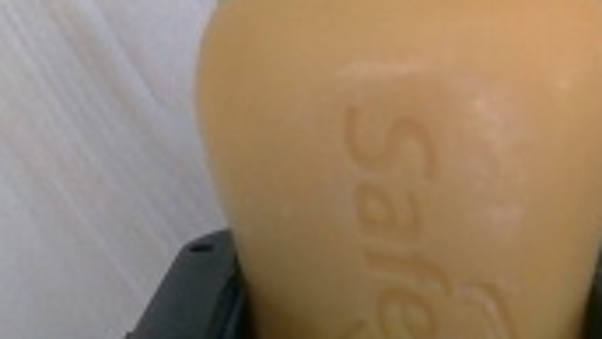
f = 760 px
How far back from the lens is point (344, 183)? A rough figure will do.
=> 7 cm
What's the camera depth reading for point (194, 270)? A rough figure will do.
=> 9 cm
Along the viewing direction, how far away is point (372, 1)? A rough figure will do.
=> 7 cm
Estimate depth: point (306, 284). A rough figure will do.
=> 7 cm
